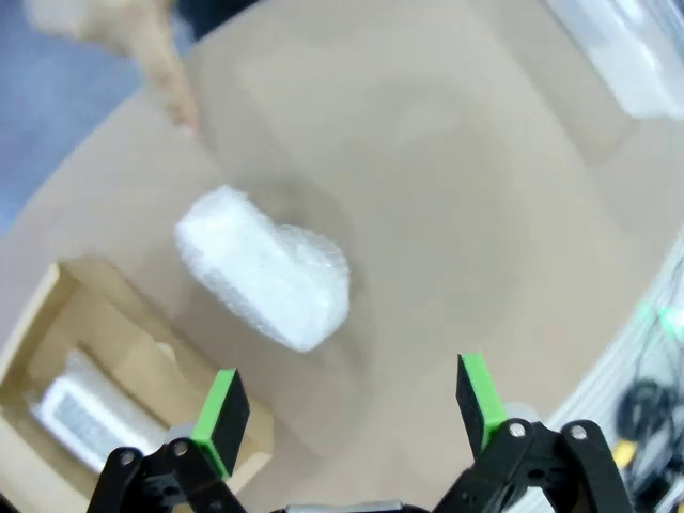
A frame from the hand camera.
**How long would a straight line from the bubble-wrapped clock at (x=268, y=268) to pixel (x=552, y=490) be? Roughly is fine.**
The straight-line distance between the bubble-wrapped clock at (x=268, y=268) and pixel (x=552, y=490) is 242 millimeters.

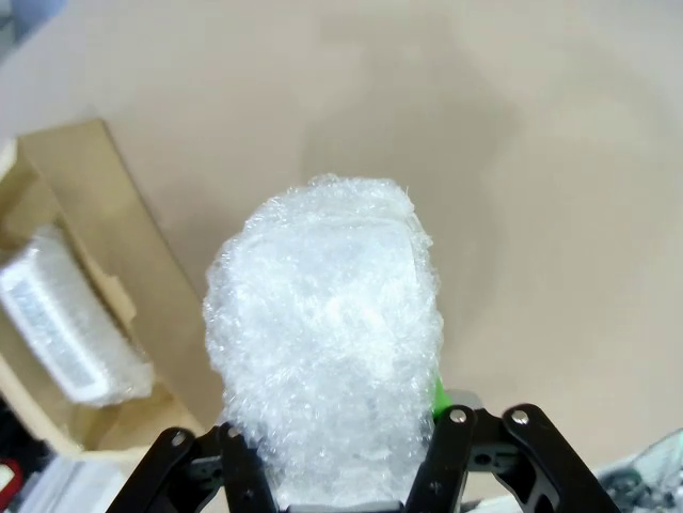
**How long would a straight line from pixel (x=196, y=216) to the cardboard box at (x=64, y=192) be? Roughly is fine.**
The straight-line distance between pixel (x=196, y=216) and the cardboard box at (x=64, y=192) is 99 millimeters.

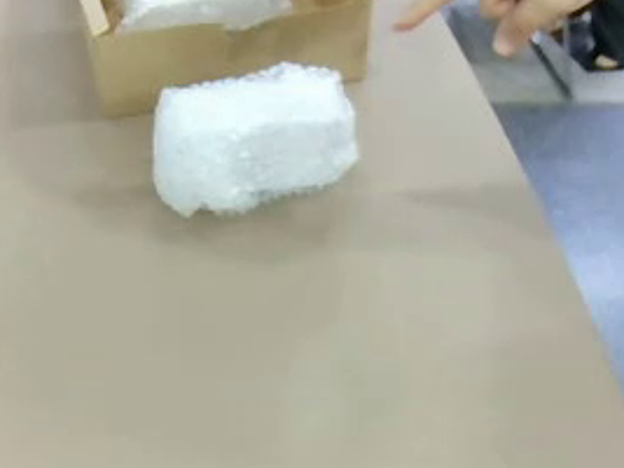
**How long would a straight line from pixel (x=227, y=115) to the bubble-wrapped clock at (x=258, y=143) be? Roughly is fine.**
The straight-line distance between pixel (x=227, y=115) and the bubble-wrapped clock at (x=258, y=143) is 30 millimeters.

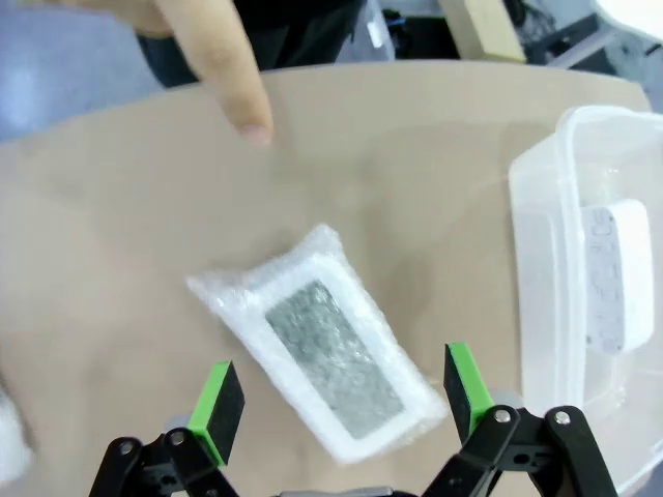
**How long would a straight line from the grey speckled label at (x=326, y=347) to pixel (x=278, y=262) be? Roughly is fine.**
The straight-line distance between the grey speckled label at (x=326, y=347) and pixel (x=278, y=262) is 61 millimeters.

